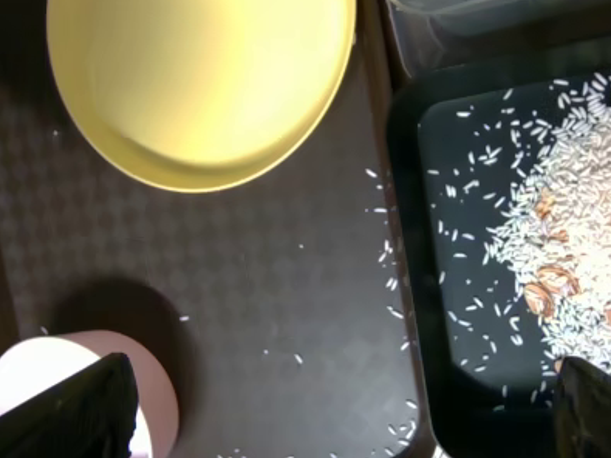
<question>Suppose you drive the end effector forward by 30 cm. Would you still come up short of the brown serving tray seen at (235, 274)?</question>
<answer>Nope</answer>
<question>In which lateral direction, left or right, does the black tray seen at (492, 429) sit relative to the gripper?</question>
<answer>Right</answer>
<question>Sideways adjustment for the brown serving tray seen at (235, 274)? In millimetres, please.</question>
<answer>62 mm to the left</answer>
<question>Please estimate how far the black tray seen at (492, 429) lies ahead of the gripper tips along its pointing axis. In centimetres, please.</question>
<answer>12.1 cm</answer>
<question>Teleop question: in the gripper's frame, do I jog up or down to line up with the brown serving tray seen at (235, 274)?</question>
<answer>Down</answer>
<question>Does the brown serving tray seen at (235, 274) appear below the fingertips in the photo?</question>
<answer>Nope</answer>
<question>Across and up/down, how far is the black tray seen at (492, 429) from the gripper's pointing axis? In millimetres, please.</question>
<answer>80 mm to the right and 139 mm down</answer>
